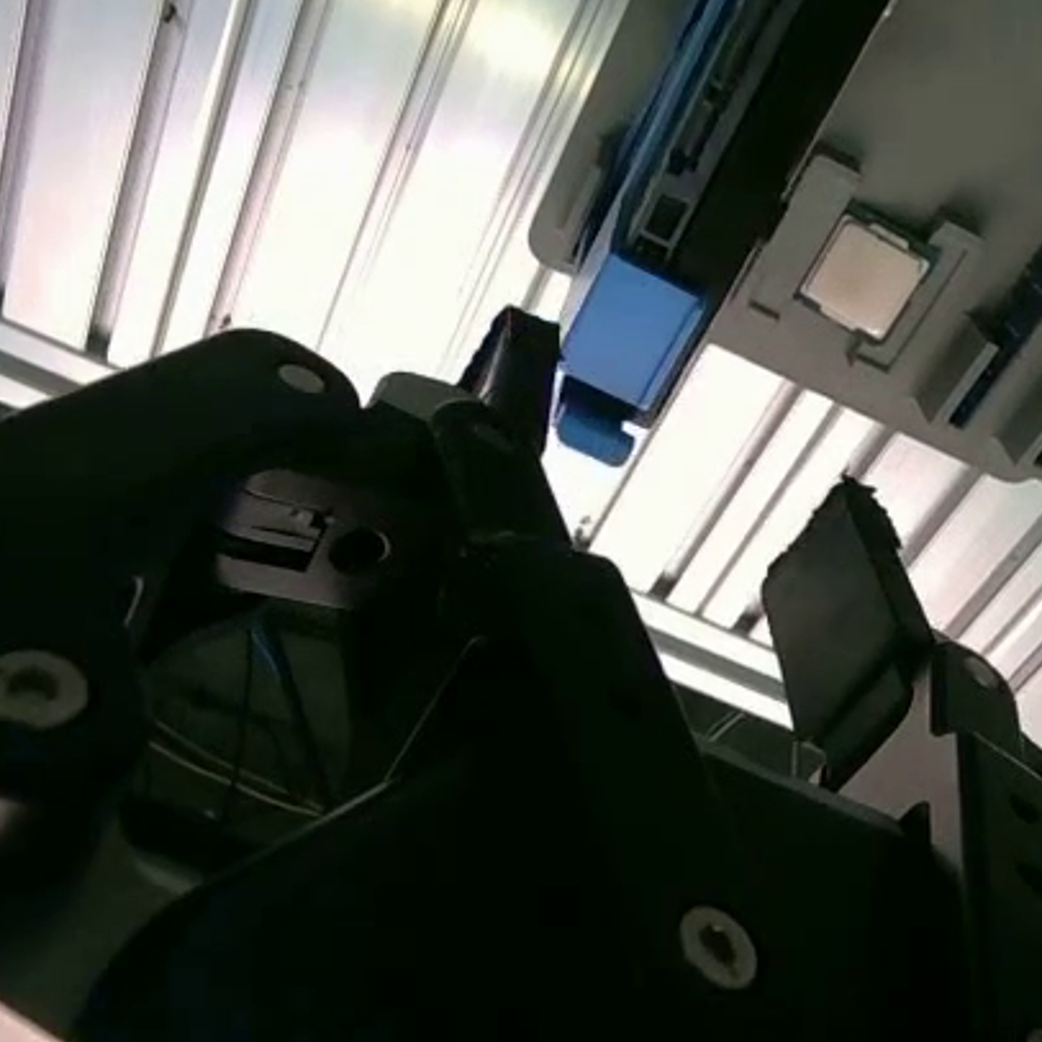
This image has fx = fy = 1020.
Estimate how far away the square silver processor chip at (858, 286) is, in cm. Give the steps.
True span ~ 3.3 cm
Endpoints: (838, 323), (889, 234)
Apparent span = sqrt((889 - 838)**2 + (323 - 234)**2) = 103 px
Depth = focal length * true span / apparent span = 1020 * 3.3 / 103 = 32.7 cm
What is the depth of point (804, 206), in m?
0.33
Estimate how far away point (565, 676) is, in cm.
8.0
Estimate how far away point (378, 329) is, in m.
0.38
